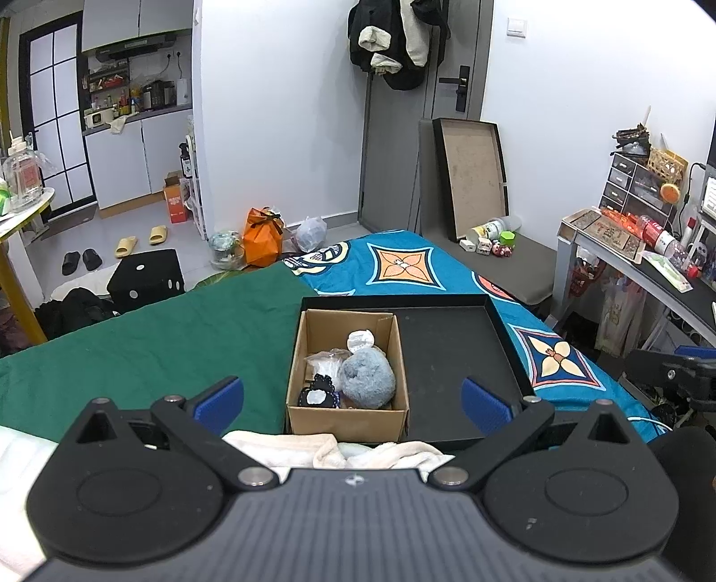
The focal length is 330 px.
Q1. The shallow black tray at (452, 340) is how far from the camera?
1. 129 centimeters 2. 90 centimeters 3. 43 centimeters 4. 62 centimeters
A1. 4.

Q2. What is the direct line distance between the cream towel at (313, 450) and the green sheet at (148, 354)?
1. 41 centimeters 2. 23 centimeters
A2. 1.

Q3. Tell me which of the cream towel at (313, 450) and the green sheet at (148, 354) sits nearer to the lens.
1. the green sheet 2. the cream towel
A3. 2.

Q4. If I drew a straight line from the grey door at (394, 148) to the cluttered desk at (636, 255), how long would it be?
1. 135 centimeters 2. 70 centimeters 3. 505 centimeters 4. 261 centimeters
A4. 1.

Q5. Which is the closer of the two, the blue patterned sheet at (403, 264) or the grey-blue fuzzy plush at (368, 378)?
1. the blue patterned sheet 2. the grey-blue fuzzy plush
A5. 2.

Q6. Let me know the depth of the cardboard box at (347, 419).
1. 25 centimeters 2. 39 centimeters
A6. 2.

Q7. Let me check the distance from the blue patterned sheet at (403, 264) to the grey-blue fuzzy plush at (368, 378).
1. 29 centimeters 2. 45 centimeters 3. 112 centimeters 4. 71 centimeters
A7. 2.

